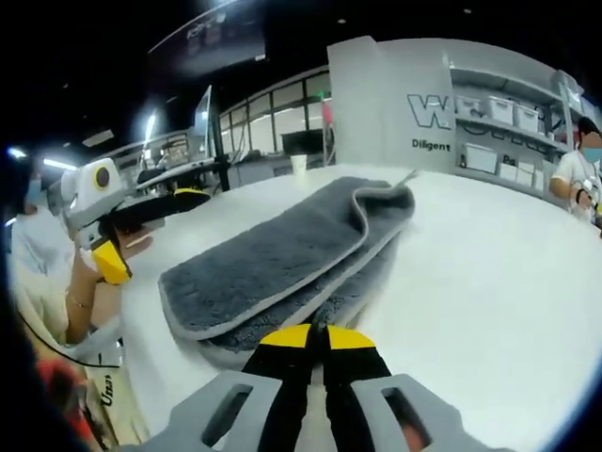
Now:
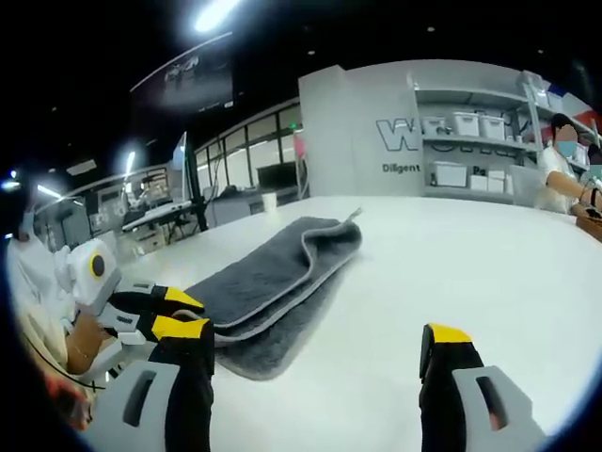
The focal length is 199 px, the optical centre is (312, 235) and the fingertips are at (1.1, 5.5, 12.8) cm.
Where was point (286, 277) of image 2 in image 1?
[335, 241]
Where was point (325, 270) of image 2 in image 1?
[380, 237]
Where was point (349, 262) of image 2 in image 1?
[402, 230]
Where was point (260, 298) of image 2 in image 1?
[303, 267]
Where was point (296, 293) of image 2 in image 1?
[349, 262]
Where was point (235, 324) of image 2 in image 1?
[276, 301]
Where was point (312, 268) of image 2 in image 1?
[367, 233]
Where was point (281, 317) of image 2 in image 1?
[332, 293]
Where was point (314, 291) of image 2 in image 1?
[369, 261]
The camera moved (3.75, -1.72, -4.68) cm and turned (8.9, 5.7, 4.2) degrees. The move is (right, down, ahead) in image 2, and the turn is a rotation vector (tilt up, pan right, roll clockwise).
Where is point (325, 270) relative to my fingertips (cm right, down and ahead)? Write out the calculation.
Match in image 1: (380, 237)
Lens distortion: small
Without the rotation = (380, 237) rotated by (-8.9, -5.7, -4.2) degrees = (360, 263)
Parallax in x = 360 - 325 = 35 px
Pixels from centre = 360 - 312 = 48 px
Depth = (focal length * move right - pixels from centre * move ahead) / parallax = (199 * 3.75 - 48 * (-4.68)) / 35 = (746.25 - (-224.64)) / 35 = 970.89 / 35 = 27.7 cm
Right of the camera ≈ 1.9 cm
Down from the camera ≈ 5.0 cm
From the fingertips = (right, down, depth) - fingertips = (1.9, 5.0, 27.7) - (1.1, 5.5, 12.8) = (0.8, -0.5, 14.9) cm
Between the fingers? no
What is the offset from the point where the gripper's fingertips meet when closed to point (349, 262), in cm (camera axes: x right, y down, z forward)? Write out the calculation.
Match in image 1: (402, 230)
Lens distortion: too large to triangulate
Estimated depth ≈ 33.5 cm
Right of the camera ≈ 6.4 cm
Down from the camera ≈ 4.6 cm
From the fingertips = (right, down, depth) - fingertips = (6.4, 4.6, 33.5) - (1.1, 5.5, 12.8) = (5.3, -0.9, 20.7) cm
Between the fingers? no
